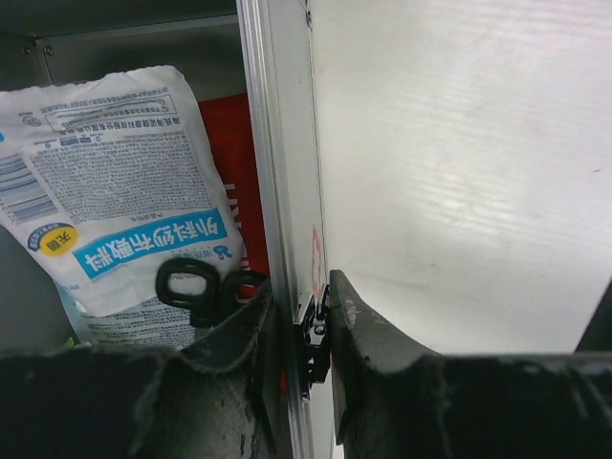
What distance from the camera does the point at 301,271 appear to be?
0.393 feet

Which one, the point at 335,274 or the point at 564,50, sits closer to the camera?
the point at 335,274

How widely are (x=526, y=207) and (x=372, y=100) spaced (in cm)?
10.3

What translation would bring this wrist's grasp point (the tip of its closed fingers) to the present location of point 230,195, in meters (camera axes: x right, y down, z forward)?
(-0.037, -0.035, 0.033)

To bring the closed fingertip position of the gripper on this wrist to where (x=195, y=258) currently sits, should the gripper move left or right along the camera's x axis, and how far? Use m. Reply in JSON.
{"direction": "left", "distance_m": 0.054}

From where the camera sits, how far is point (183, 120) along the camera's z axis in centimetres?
15.2

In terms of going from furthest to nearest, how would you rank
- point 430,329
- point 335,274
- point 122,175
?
point 430,329 → point 122,175 → point 335,274

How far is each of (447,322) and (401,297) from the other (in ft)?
0.11

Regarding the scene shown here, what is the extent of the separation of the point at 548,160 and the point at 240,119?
161mm

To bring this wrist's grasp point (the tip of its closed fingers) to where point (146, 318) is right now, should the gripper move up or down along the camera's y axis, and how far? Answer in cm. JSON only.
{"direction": "down", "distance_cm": 2.8}

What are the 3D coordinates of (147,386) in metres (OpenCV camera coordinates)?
(-0.014, 0.013, 0.031)

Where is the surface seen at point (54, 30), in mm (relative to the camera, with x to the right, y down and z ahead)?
(-130, -101, 187)

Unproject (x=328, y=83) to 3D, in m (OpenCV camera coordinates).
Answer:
(0.009, -0.076, 0.196)

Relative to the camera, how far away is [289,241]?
107mm

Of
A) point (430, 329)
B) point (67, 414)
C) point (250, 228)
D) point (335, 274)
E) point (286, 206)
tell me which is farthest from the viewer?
point (430, 329)

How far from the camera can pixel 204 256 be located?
0.592 feet

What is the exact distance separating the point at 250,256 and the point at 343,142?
0.08 meters

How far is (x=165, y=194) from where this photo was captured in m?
0.17

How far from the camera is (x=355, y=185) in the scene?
212 millimetres

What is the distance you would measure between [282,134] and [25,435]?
0.280 feet

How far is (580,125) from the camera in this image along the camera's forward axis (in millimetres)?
188

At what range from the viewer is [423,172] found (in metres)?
0.20

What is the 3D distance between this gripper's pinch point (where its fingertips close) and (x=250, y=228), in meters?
0.05

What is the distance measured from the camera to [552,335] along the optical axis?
229mm

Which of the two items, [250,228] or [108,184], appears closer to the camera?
[108,184]

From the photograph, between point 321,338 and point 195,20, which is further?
point 195,20

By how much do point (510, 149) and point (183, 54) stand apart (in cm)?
18.0
